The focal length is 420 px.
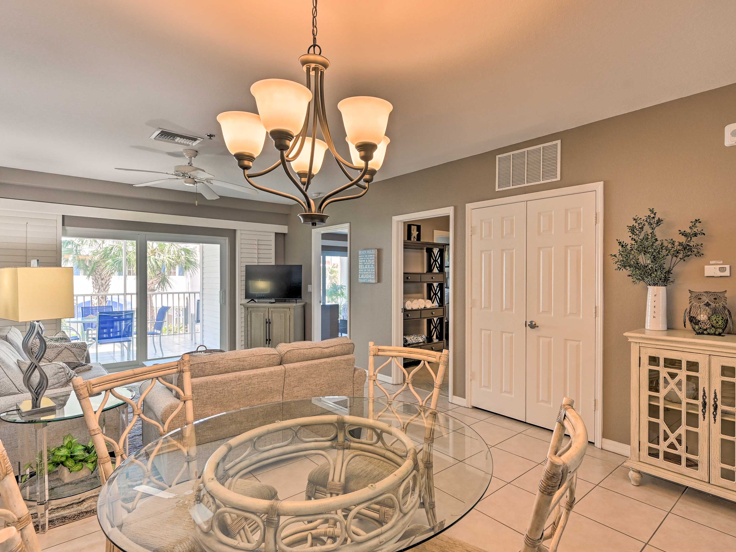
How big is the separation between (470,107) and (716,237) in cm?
186

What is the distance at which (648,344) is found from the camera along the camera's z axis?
2549 millimetres

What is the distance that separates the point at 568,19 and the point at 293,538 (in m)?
2.43

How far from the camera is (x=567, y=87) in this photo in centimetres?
263

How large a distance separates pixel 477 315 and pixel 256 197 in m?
3.96

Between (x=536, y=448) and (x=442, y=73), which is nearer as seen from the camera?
(x=442, y=73)

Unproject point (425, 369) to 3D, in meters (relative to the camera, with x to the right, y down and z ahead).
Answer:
(0.83, 1.32, 5.82)

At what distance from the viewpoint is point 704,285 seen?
2.61 metres

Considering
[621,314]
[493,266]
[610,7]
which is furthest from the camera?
[493,266]

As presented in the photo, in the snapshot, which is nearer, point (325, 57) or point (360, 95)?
point (325, 57)

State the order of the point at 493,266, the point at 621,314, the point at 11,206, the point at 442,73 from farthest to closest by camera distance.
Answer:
the point at 11,206, the point at 493,266, the point at 621,314, the point at 442,73

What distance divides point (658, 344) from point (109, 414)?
367 cm

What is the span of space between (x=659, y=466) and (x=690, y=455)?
0.20m

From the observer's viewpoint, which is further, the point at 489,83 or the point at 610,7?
the point at 489,83

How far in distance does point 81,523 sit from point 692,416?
3596 mm

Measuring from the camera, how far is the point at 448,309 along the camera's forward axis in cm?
545

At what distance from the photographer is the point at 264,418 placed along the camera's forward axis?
2098 millimetres

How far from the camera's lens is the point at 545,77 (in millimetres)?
2507

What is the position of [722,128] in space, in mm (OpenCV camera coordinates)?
(2302, -956, 2541)

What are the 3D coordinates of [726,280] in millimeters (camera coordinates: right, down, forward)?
(2320, 29, 2518)

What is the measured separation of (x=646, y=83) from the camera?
100 inches

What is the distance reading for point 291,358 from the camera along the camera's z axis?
122 inches

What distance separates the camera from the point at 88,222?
5.86 meters
